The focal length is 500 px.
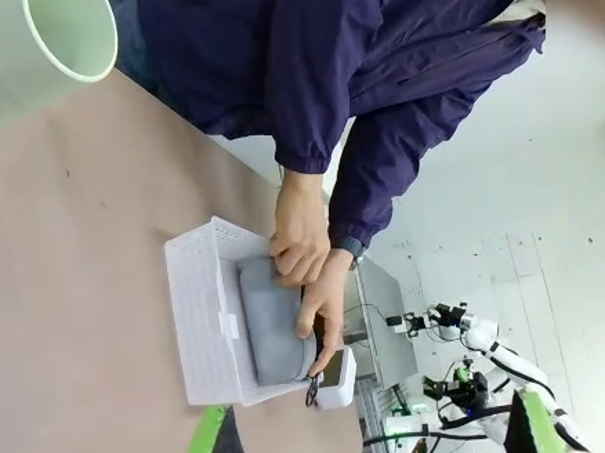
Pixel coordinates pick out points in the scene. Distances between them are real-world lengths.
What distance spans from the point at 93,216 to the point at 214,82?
0.31 m

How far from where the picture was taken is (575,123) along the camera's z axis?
3.29 m

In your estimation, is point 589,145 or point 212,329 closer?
point 212,329

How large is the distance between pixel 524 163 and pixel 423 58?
323.9cm

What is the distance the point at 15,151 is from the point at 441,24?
548 millimetres

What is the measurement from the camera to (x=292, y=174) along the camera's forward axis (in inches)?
25.09

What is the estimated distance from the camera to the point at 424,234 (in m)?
3.68

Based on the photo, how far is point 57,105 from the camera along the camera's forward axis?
17.87 inches

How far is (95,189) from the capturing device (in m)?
0.49

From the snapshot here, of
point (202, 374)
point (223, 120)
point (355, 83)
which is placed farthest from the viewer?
point (223, 120)

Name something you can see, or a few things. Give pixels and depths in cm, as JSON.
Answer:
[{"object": "basket", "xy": [200, 321], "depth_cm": 54.0}, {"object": "cup", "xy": [6, 58], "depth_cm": 22.6}]

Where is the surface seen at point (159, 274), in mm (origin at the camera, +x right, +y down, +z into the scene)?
(-164, 53, 556)

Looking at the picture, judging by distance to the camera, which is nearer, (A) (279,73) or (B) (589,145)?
(A) (279,73)

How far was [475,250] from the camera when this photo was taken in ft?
11.53

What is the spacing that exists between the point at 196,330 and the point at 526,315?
10.706ft

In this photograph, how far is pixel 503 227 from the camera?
348.6 cm

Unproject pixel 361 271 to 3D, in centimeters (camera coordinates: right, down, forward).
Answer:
(24.6, 18.8, 209.1)

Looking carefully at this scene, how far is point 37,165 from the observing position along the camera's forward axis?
1.346 feet
